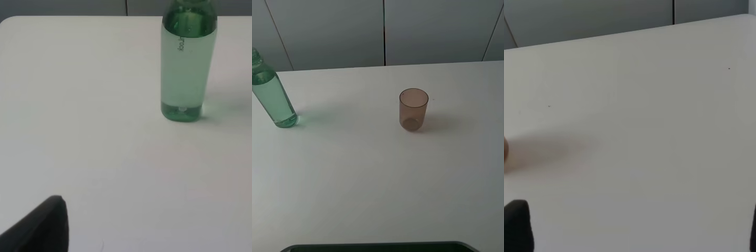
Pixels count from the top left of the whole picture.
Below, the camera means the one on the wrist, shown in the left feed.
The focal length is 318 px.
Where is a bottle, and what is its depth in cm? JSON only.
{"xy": [186, 73], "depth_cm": 38.5}
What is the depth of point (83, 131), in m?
0.453
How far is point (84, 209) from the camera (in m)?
0.378
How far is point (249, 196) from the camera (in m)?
0.390
